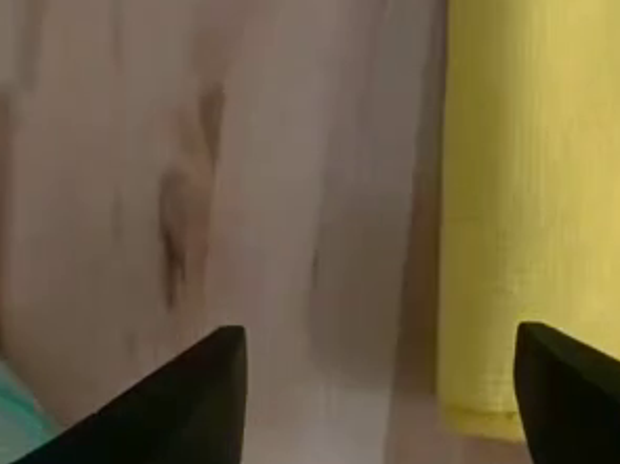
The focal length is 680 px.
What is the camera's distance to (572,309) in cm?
14.1

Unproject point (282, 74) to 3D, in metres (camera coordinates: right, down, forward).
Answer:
(-0.006, -0.035, 0.154)

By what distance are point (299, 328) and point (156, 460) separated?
87mm

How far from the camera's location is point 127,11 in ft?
0.514

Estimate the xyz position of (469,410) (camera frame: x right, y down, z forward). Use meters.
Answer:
(0.033, 0.037, 0.140)

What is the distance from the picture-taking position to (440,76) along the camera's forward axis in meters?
0.151

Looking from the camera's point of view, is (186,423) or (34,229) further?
(34,229)

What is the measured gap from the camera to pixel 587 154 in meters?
0.144

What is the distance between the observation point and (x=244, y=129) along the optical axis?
154 millimetres

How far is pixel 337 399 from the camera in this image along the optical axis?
15.0 centimetres

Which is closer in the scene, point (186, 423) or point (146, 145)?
point (186, 423)

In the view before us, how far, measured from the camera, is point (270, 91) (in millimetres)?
154

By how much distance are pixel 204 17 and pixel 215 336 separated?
0.084m

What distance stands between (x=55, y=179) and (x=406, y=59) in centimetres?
8.4

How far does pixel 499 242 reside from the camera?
0.467 ft

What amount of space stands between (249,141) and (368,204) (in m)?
0.030

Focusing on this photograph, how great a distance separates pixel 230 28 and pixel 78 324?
7.5cm

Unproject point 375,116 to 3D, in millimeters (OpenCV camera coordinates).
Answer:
(15, -26, 152)

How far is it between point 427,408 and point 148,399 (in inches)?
3.37

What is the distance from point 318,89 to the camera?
0.502 ft

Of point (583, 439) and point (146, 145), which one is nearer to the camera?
point (583, 439)
